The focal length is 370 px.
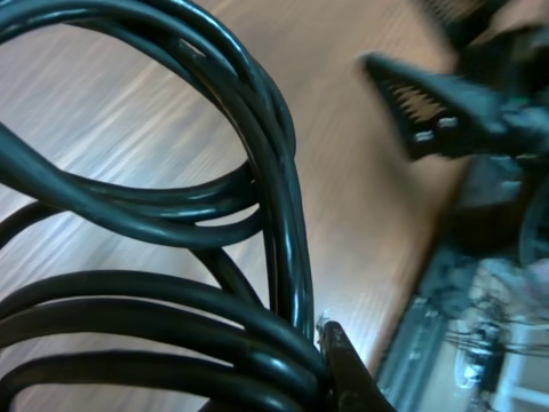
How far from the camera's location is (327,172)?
1.372 feet

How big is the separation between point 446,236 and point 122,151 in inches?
14.25

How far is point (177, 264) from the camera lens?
348 mm

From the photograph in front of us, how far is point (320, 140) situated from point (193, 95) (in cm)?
14.4

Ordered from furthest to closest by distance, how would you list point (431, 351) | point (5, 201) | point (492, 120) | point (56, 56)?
point (431, 351), point (56, 56), point (5, 201), point (492, 120)

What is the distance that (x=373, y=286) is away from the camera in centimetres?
41.0

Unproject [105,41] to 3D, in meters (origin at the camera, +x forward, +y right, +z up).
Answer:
(0.365, -0.159, 0.155)

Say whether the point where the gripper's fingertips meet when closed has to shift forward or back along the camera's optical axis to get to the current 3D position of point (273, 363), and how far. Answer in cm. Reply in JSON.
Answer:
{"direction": "back", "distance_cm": 2.3}

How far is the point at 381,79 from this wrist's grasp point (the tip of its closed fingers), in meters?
0.182

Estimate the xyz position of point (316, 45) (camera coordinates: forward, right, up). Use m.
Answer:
(0.445, 0.051, 0.194)

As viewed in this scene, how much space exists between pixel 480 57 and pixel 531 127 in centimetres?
7.5

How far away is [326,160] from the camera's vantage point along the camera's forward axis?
420 mm

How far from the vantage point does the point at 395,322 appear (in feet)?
1.350

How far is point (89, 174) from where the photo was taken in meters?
0.336

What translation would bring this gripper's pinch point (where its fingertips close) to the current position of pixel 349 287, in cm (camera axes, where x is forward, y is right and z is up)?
(30.6, 7.5, -5.5)

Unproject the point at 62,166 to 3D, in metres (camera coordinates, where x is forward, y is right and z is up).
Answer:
(0.332, -0.179, 0.034)

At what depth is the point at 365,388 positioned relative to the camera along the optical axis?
60 mm

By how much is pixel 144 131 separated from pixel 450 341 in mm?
402

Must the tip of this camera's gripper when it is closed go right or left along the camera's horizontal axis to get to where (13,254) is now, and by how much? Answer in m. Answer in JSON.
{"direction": "left", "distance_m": 0.213}

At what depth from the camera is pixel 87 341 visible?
315 mm

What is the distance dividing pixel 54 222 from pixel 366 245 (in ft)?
0.996

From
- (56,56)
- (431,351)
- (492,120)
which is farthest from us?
(431,351)

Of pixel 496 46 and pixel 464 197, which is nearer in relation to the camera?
pixel 496 46

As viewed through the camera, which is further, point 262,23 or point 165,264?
point 262,23

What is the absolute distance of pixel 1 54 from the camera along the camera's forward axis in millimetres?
334

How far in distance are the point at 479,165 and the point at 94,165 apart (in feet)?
1.480

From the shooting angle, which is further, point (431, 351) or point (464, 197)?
point (464, 197)
